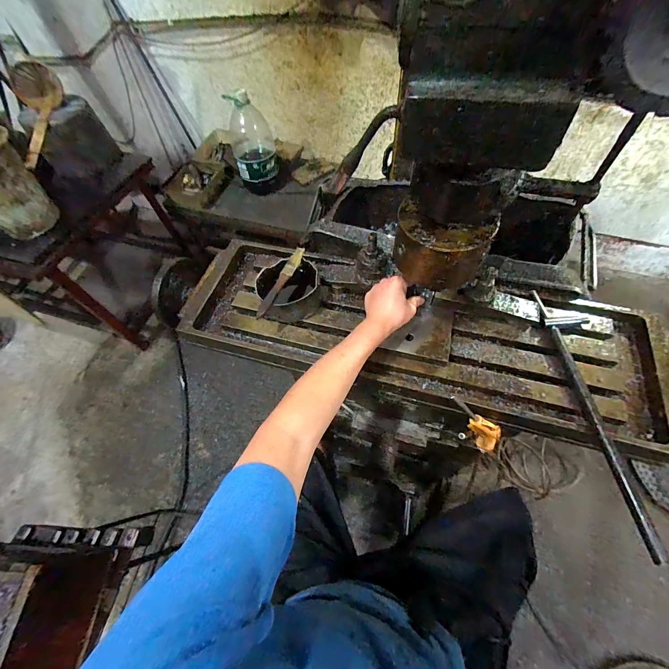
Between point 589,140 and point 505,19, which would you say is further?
point 589,140

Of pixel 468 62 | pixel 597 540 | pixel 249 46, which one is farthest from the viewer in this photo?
pixel 249 46

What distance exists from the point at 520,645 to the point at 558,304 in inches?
44.01

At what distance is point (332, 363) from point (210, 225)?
1.458 m

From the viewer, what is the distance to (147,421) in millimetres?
1403

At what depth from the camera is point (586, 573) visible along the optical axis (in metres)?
1.040

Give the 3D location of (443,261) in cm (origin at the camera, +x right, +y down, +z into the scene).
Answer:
(13.5, -9.0, 38.7)

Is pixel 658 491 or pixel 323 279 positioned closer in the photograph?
pixel 323 279

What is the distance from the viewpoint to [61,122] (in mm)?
1074

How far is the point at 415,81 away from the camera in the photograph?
0.241m

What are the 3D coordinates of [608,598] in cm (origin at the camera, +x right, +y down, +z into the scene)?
(87.1, 84.1, 100.0)

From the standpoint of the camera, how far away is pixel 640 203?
136.8 centimetres

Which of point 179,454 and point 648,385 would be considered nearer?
point 648,385

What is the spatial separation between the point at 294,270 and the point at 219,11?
1.489m

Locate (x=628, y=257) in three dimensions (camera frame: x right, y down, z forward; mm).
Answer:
(1475, -385, 1577)

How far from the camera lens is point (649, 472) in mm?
1160

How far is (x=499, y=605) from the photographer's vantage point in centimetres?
48.8

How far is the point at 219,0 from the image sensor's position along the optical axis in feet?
4.220

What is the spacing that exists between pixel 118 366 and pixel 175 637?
1.624 meters

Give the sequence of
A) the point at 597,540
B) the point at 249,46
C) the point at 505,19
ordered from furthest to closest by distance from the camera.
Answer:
the point at 249,46 > the point at 597,540 > the point at 505,19

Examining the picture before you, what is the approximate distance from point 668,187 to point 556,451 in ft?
3.836

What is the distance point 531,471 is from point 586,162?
1252 mm

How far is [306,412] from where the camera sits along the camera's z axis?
349mm
